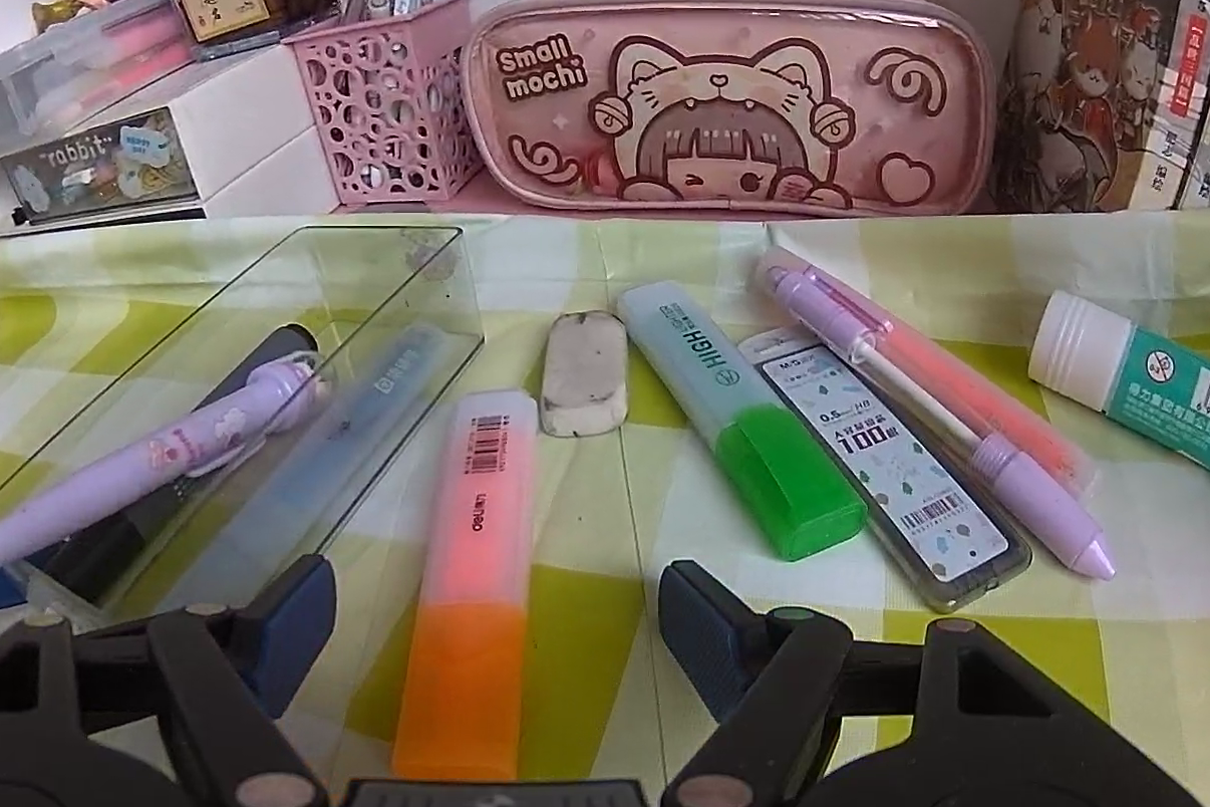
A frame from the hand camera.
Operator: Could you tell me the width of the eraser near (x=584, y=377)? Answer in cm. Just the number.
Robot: 2.7
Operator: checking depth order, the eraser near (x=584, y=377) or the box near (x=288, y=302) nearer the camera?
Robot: eraser
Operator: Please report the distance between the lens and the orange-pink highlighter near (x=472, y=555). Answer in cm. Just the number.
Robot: 16.9
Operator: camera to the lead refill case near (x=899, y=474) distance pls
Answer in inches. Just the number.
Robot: 6.8
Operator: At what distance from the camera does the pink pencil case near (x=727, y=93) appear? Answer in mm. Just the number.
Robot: 268
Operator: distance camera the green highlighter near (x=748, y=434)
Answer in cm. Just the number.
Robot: 18.4
